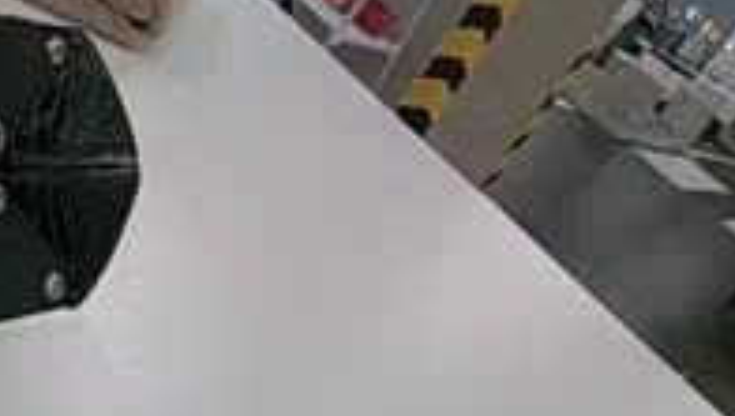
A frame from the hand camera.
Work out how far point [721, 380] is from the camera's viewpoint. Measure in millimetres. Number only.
3351
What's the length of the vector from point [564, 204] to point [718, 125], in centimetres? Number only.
425.1
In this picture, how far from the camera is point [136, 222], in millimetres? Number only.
360
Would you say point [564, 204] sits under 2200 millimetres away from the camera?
No.
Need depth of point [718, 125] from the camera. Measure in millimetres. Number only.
7632
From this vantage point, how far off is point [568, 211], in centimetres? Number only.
407.7
